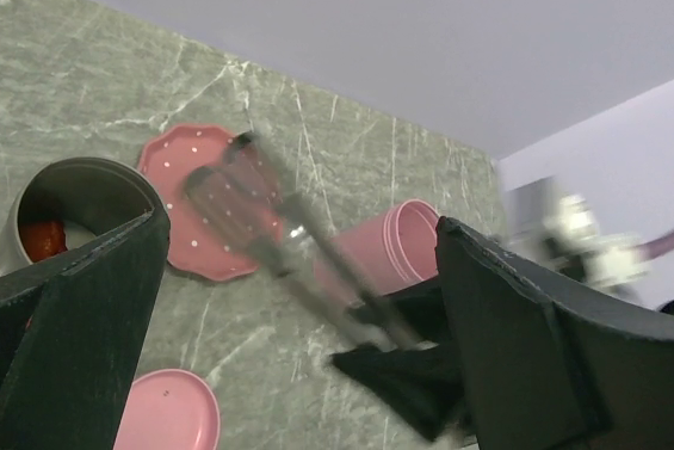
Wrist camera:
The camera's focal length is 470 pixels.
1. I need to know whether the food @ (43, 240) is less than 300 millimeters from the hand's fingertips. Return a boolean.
False
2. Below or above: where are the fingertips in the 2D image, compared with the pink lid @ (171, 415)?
The fingertips appear above the pink lid @ (171, 415) in the 2D image.
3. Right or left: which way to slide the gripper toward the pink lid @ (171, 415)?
The pink lid @ (171, 415)? left.
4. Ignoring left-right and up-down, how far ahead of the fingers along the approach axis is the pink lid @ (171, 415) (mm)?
Approx. 16 millimeters.
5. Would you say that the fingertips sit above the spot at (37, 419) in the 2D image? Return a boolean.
True.
